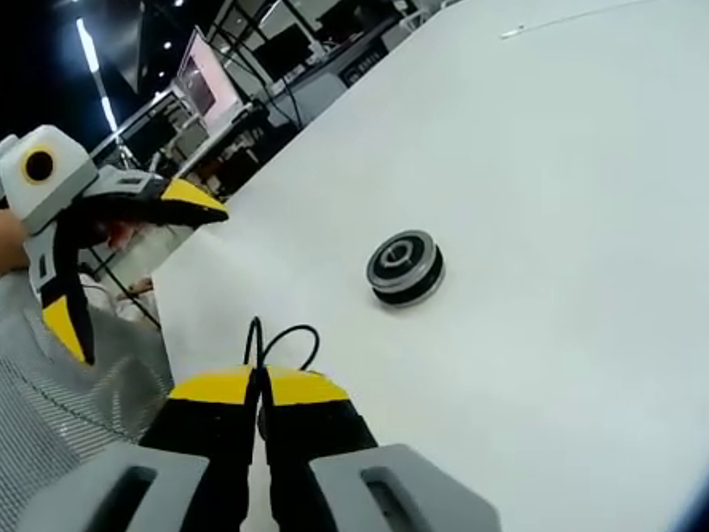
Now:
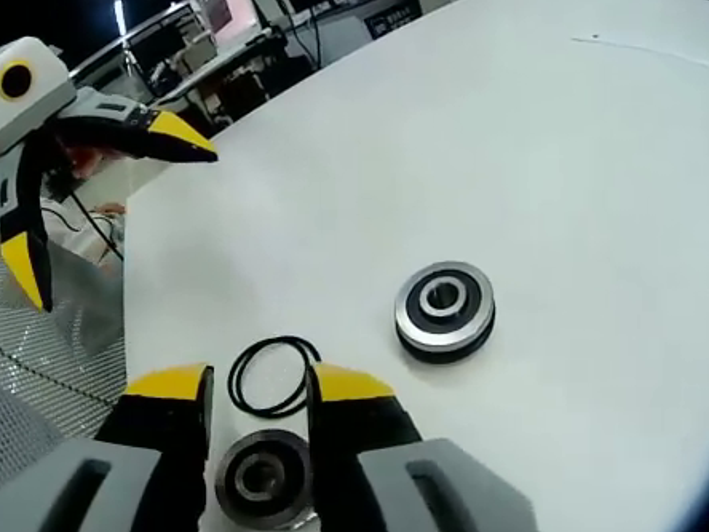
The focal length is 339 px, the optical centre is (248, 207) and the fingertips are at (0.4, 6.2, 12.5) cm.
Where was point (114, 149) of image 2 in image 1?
[137, 221]
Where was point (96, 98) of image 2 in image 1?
[117, 174]
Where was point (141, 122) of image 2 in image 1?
[156, 191]
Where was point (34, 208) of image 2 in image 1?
[71, 276]
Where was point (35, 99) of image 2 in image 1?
[60, 181]
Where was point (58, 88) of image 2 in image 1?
[80, 169]
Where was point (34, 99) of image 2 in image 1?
[59, 181]
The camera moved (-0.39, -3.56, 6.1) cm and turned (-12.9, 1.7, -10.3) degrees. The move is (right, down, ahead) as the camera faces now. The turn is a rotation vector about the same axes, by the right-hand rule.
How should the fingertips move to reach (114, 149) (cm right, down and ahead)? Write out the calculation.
Match in image 1: (137, 221)
Lens distortion: too large to triangulate
Depth by eye ≈ 22.9 cm
Right of the camera ≈ -9.7 cm
Down from the camera ≈ -4.2 cm
From the fingertips = (right, down, depth) − fingertips = (-9.7, -4.2, 22.9) − (0.4, 6.2, 12.5) = (-10.1, -10.4, 10.4) cm
Between the fingers? no
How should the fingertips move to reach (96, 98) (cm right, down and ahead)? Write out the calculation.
Match in image 1: (117, 174)
Lens distortion: too large to triangulate
Depth by eye ≈ 22.7 cm
Right of the camera ≈ -11.4 cm
Down from the camera ≈ -8.2 cm
From the fingertips = (right, down, depth) − fingertips = (-11.4, -8.2, 22.7) − (0.4, 6.2, 12.5) = (-11.8, -14.4, 10.2) cm
Between the fingers? no
